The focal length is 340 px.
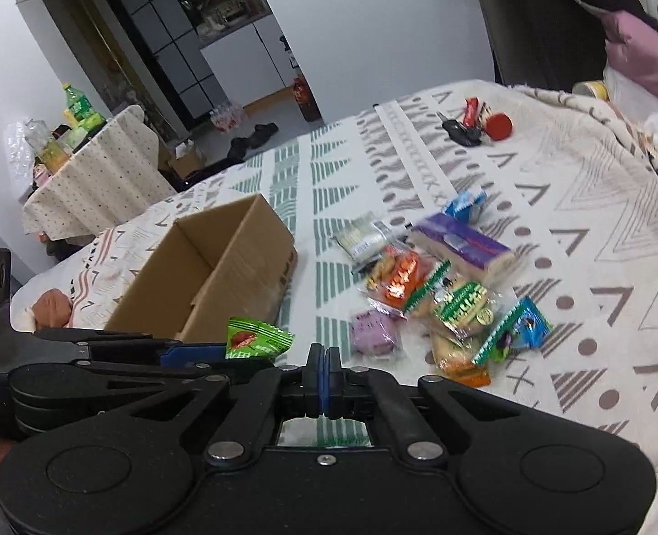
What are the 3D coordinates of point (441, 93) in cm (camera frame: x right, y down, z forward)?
(22.6, -34.7, 58.8)

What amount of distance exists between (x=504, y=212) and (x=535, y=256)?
74mm

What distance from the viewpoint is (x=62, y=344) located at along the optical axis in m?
0.152

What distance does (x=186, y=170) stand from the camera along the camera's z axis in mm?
2072

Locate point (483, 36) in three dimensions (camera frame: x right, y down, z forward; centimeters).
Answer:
(75.1, -111.9, 123.2)

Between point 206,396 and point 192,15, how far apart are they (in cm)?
346.8

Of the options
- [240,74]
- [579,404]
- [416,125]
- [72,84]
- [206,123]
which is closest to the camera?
[579,404]

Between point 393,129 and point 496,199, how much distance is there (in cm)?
27.5

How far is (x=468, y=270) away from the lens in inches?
11.50

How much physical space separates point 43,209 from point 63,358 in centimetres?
106.9

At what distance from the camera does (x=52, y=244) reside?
1.372m

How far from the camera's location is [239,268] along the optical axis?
316mm

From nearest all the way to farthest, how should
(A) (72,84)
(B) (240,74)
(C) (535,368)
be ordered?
1. (C) (535,368)
2. (A) (72,84)
3. (B) (240,74)

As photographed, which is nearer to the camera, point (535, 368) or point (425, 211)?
point (535, 368)

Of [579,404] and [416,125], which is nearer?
[579,404]

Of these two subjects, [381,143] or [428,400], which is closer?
[428,400]

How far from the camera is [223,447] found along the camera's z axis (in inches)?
2.18

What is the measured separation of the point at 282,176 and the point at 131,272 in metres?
0.367

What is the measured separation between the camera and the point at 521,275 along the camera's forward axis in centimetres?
27.9

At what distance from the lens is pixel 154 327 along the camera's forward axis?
14.83 inches

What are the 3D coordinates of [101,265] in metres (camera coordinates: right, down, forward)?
(-0.554, -0.005, 0.693)

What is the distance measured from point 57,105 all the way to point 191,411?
6.904 ft

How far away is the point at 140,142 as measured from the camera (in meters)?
1.009
